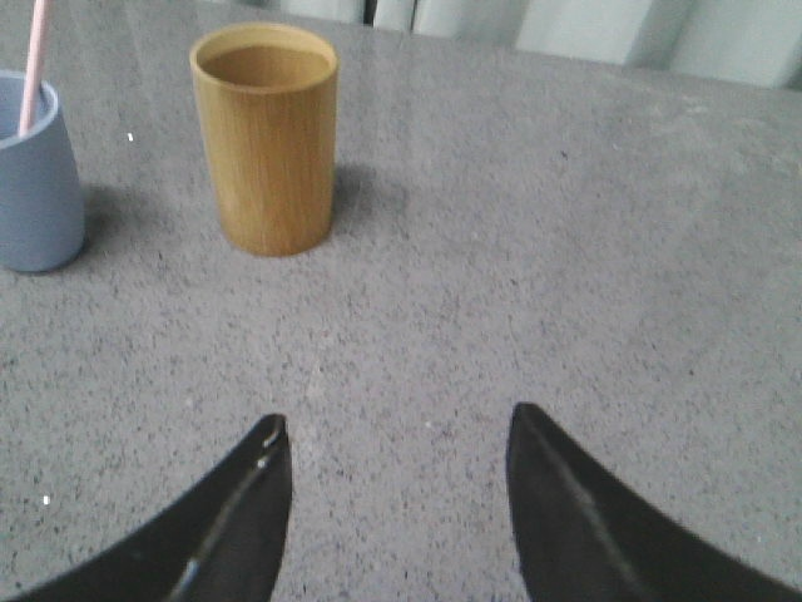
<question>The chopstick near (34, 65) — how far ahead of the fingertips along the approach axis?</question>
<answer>24.3 centimetres.</answer>
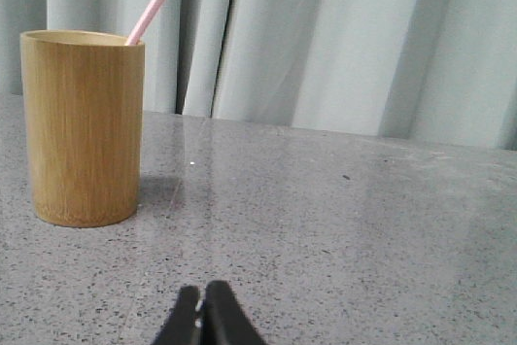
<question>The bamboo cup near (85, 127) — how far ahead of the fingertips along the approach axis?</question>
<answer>20.9 centimetres.</answer>
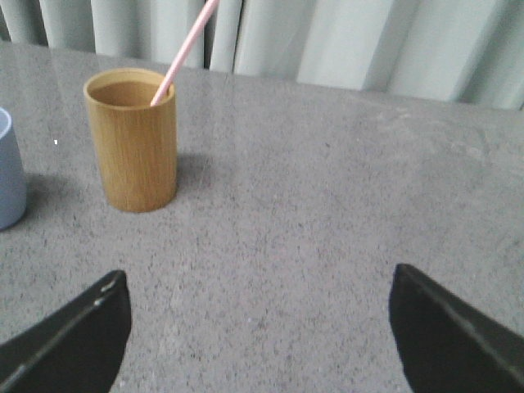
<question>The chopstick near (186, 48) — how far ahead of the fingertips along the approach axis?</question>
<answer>30.7 centimetres.</answer>
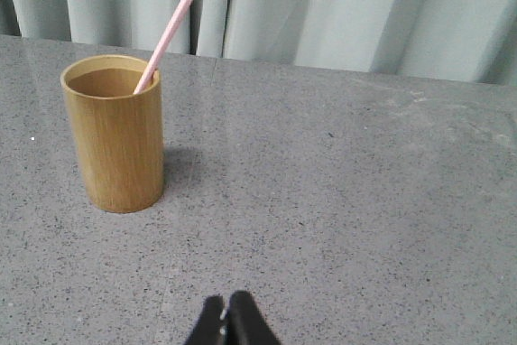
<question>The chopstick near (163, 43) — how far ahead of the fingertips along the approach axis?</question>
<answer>31.1 centimetres.</answer>
